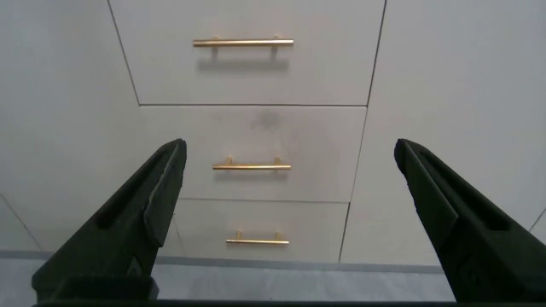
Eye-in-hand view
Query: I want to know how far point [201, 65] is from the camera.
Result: The camera is 0.475 m from point [201, 65].
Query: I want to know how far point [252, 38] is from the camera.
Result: The camera is 0.446 m from point [252, 38].
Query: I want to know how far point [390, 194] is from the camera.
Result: The camera is 0.636 m from point [390, 194].
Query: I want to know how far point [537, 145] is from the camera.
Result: The camera is 0.535 m from point [537, 145].
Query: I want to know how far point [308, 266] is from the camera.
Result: The camera is 0.790 m from point [308, 266].
